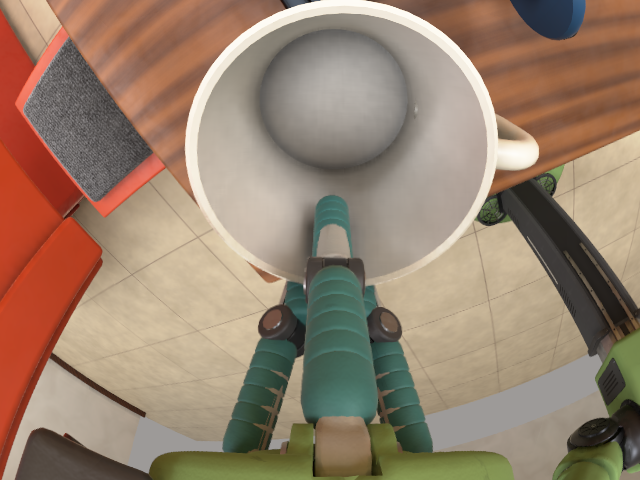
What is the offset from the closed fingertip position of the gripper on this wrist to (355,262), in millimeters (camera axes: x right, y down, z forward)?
(5, 5, -45)

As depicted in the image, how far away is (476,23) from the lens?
0.279m

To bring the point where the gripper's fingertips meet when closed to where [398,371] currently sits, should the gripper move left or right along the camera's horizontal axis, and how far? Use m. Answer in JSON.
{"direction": "right", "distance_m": 0.020}

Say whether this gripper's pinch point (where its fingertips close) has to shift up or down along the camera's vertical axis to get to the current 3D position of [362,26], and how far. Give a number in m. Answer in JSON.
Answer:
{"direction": "up", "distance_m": 0.077}

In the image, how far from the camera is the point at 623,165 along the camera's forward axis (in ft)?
3.565

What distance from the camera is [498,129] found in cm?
11.5

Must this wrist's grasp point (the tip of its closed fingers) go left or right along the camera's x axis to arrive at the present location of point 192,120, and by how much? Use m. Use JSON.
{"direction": "left", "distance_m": 0.038}

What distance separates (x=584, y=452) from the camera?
250 millimetres

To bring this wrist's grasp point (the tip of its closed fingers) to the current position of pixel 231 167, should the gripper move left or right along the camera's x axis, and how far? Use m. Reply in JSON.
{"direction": "left", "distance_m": 0.037}

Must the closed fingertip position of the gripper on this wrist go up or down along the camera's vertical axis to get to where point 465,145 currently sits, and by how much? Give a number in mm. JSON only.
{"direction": "up", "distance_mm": 32}

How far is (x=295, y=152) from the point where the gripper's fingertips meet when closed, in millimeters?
68

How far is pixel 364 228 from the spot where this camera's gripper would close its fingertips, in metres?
0.015

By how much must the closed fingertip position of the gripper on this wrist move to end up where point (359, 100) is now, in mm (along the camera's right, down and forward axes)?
(16, -75, 23)

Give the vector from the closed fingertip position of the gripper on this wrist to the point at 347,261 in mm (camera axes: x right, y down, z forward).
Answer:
(3, 5, -42)

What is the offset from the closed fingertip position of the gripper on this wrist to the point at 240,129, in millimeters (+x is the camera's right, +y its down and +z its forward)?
(-38, -47, -8)

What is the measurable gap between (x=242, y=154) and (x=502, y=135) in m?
0.110

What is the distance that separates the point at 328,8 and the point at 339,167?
0.398ft

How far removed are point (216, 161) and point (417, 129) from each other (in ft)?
0.313

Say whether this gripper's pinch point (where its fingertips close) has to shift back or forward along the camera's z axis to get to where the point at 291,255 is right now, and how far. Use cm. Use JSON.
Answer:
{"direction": "back", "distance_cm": 1.7}

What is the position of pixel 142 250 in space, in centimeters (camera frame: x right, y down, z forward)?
(-95.4, 5.6, 150.9)
